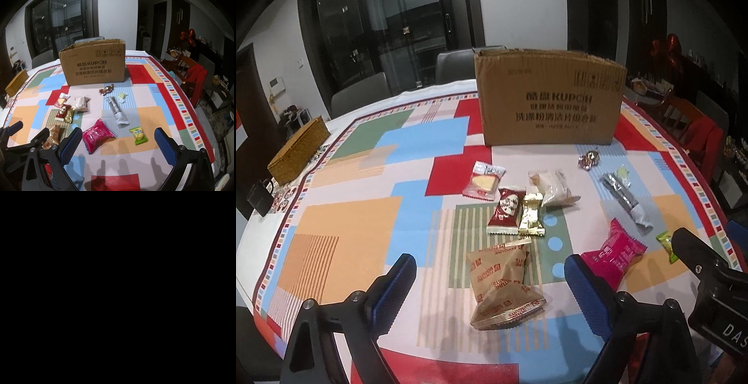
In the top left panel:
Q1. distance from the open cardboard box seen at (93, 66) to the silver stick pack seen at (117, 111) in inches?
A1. 6.8 inches

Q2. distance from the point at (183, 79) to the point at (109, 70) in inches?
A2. 26.0 inches

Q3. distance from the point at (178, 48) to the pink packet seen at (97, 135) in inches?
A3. 111.4 inches

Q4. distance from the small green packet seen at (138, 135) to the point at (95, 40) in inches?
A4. 40.5 inches

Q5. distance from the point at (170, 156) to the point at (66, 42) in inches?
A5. 73.4 inches

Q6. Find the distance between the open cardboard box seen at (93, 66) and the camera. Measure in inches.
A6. 11.1 inches

